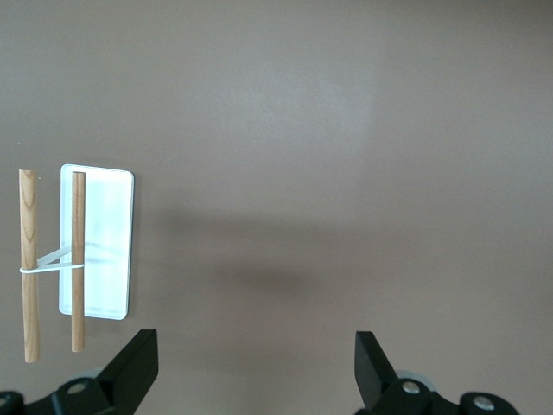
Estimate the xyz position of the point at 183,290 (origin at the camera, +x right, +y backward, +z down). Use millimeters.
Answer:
(-158, -551, 131)

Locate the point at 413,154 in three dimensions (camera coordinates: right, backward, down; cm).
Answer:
(20.7, -51.4, -8.8)

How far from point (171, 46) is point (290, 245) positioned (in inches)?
13.62

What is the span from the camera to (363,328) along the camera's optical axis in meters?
0.57

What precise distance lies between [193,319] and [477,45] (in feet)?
2.01

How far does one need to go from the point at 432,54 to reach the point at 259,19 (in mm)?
258

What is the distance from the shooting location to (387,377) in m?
0.11

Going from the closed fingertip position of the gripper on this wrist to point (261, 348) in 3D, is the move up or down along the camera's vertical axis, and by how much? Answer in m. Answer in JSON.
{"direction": "down", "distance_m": 0.173}

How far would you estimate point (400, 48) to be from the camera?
48.6 cm

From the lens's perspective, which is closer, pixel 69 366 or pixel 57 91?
pixel 57 91

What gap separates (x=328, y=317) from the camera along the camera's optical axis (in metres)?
0.56

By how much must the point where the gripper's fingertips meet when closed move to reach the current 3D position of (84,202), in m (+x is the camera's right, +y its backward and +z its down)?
(-0.241, -0.264, -0.073)

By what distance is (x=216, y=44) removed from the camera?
48.2cm

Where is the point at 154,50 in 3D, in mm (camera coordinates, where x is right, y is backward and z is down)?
(-181, -482, -233)

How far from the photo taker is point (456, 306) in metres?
0.56

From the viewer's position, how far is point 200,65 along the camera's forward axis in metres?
0.49

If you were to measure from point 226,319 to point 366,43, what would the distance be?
1.585 feet

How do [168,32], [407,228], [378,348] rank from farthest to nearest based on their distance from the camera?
[407,228] → [168,32] → [378,348]

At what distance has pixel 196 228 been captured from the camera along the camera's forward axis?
53.1 cm

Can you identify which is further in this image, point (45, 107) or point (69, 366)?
point (69, 366)

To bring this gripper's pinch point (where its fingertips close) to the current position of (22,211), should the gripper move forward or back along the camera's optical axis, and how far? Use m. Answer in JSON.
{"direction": "forward", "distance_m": 0.222}

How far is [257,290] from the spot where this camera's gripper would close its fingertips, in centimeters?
39.6

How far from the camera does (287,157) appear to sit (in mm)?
512

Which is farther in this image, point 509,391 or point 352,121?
point 509,391

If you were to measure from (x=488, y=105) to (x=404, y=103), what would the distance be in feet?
0.42

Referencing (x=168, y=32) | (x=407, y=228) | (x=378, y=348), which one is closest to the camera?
(x=378, y=348)

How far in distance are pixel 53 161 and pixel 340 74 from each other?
45.2 centimetres
